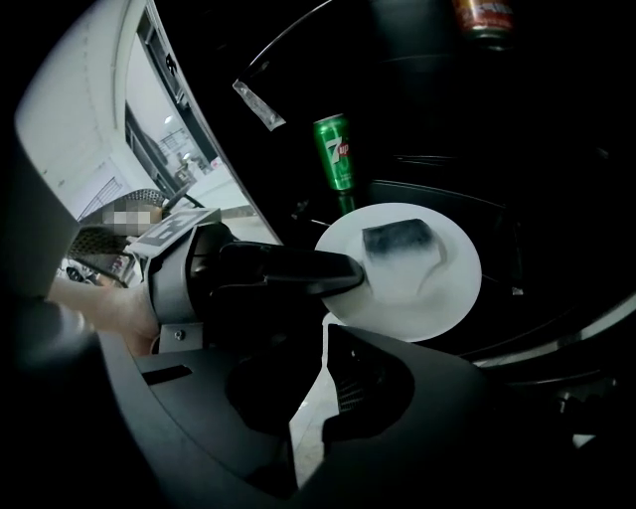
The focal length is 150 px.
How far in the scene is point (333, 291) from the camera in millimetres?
108

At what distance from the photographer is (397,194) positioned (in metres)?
0.21

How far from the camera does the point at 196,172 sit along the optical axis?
3.240 feet

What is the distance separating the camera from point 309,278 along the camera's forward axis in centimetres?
9.3

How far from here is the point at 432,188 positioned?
0.19 m

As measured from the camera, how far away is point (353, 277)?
0.364 ft

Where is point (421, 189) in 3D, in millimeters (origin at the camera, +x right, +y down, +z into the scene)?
(147, -100, 198)

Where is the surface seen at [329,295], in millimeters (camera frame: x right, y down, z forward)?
(3, 30, 109)

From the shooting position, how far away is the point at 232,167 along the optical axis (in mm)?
150

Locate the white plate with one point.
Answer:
[437, 297]

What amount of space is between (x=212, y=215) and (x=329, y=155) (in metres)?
0.17

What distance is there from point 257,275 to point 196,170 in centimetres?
159.2

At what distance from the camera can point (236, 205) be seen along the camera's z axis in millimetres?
923
